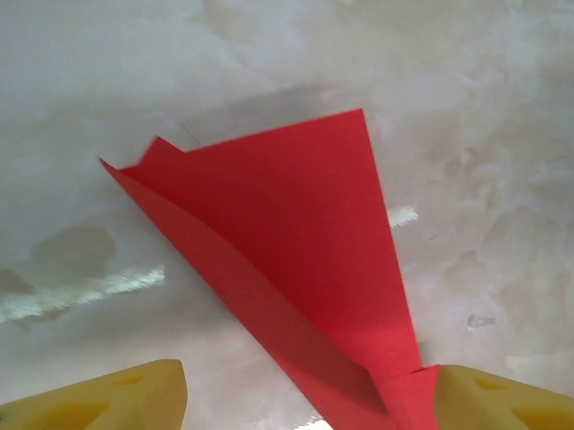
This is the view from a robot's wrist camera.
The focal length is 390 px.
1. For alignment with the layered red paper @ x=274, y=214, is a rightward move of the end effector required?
nope
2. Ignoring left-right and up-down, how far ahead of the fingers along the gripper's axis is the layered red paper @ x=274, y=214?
2.4 inches
